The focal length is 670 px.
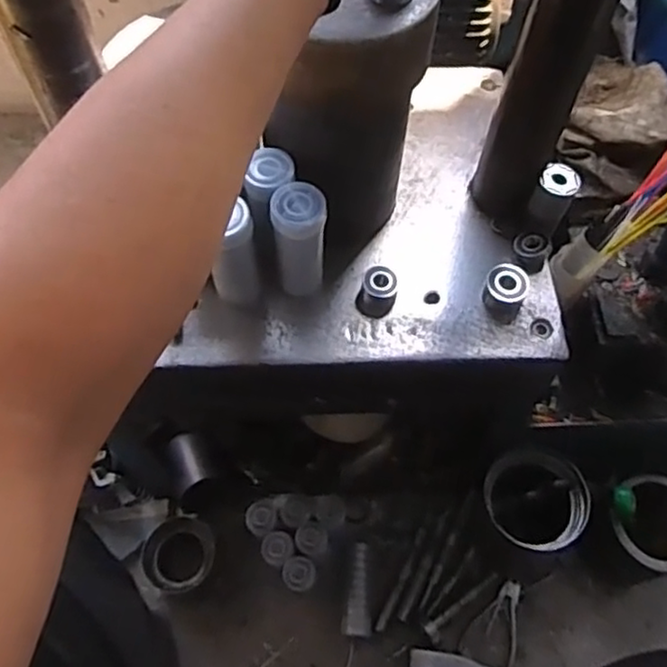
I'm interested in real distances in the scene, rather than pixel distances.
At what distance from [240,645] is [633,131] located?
0.80 metres

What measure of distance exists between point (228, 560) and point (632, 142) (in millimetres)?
741

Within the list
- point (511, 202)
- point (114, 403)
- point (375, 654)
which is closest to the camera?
point (114, 403)

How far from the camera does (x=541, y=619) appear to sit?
92.6cm

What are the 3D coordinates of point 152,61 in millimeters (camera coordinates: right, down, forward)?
(-78, -118, 280)

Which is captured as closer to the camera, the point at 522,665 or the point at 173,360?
the point at 173,360

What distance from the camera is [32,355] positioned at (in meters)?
0.23

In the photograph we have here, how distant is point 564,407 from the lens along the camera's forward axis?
30.50 inches

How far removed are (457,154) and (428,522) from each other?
0.52 m

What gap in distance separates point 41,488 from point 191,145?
141mm

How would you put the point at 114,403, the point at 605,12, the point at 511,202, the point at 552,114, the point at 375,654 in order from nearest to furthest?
1. the point at 114,403
2. the point at 605,12
3. the point at 552,114
4. the point at 511,202
5. the point at 375,654

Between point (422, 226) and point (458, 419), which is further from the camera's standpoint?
point (458, 419)

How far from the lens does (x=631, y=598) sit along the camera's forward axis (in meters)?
0.94

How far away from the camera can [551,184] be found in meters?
0.60

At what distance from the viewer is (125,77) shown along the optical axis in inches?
10.99

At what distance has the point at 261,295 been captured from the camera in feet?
2.06

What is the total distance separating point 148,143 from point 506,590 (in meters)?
0.84

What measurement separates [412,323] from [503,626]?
20.02 inches

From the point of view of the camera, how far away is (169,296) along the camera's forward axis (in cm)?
28.7

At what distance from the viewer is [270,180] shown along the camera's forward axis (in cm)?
54.1

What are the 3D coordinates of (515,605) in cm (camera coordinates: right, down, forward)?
(24.0, 35.1, 92.2)

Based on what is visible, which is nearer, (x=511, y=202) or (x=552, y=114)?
(x=552, y=114)

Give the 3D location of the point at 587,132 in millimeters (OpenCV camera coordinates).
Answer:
(310, -247, 788)
